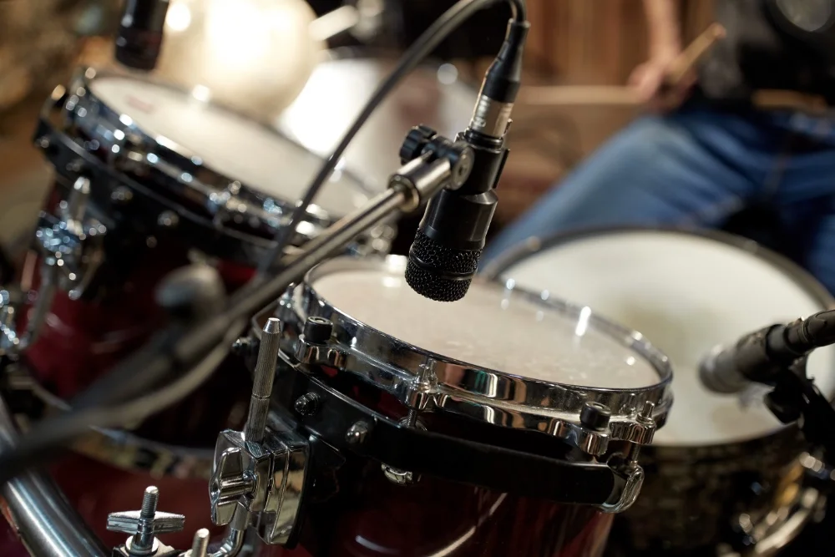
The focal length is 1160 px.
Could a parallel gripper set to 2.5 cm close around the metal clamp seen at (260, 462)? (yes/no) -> no
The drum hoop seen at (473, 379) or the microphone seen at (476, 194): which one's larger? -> the drum hoop
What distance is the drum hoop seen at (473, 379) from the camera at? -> 71.3 cm
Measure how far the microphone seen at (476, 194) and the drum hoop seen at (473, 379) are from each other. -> 11.3 cm
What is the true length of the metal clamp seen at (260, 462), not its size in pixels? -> 13.4 cm
